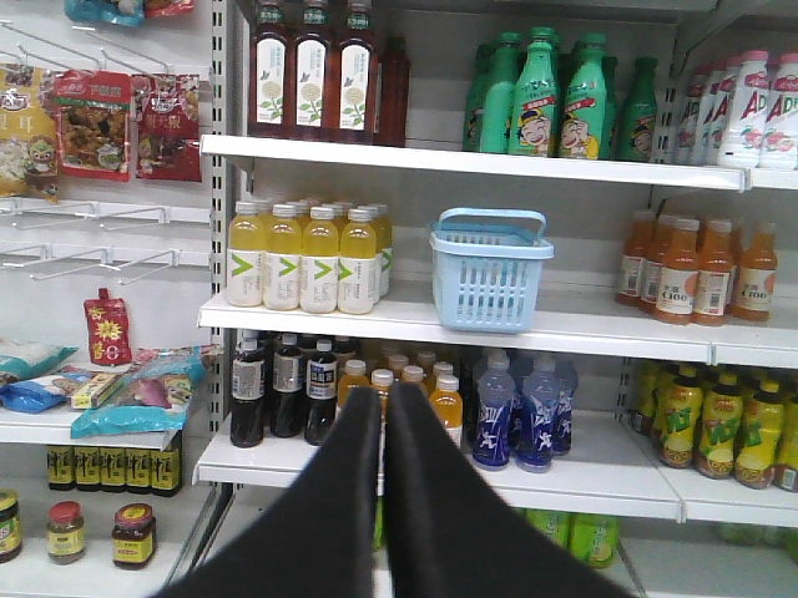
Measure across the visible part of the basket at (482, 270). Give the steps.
Actual size ≈ 17.4 cm
Edges: (434, 269), (540, 272)
Apparent size = √((540 - 434)² + (272 - 269)²) = 106 px
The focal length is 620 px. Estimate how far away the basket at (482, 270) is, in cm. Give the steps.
Depth = focal length × actual size / apparent size = 620 × 17.4 / 106 = 101.8 cm
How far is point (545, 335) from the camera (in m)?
1.06
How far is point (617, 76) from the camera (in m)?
1.29
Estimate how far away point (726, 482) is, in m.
1.19
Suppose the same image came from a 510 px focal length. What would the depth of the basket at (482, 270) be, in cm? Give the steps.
Depth = focal length × actual size / apparent size = 510 × 17.4 / 106 = 83.7 cm
